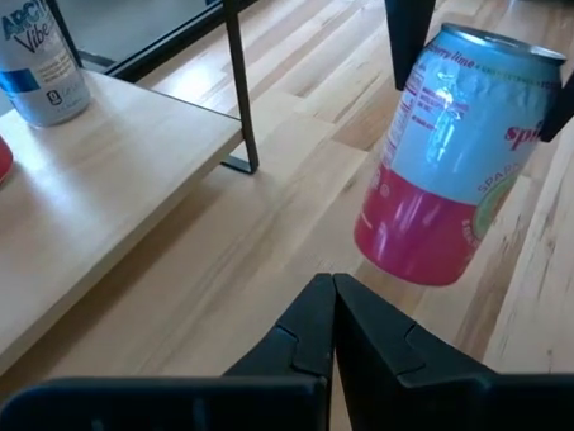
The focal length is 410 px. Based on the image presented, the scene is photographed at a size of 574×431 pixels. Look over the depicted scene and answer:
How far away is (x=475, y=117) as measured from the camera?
163mm

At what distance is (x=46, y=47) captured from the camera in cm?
29.5

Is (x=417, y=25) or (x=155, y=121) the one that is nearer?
(x=417, y=25)

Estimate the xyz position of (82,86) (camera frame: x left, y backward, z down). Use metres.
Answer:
(0.164, -0.334, -0.103)

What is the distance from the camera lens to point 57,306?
8.77 inches

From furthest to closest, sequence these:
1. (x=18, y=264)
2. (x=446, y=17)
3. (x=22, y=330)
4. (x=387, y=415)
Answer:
(x=446, y=17) > (x=18, y=264) > (x=22, y=330) > (x=387, y=415)

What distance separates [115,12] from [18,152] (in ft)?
10.011

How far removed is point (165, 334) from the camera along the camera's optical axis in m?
0.252

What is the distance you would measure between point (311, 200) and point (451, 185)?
149mm

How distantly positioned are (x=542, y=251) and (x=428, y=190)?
14.1 centimetres

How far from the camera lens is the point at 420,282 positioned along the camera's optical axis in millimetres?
207

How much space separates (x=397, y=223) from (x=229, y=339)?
123mm

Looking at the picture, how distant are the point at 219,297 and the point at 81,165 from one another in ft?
0.455

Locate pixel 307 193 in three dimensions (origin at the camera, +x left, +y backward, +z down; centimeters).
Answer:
(-1.6, -32.2, -1.7)

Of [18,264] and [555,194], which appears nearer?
[18,264]

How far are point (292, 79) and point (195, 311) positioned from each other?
0.901ft

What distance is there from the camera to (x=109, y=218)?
0.850 feet

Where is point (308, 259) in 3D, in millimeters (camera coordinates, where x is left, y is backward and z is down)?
(-15, -280, 30)

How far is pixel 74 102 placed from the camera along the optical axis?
1.074ft

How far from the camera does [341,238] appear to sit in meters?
0.290

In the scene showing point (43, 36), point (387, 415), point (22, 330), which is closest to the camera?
point (387, 415)

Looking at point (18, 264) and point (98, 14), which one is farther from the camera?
point (98, 14)

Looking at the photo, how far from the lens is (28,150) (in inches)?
12.25
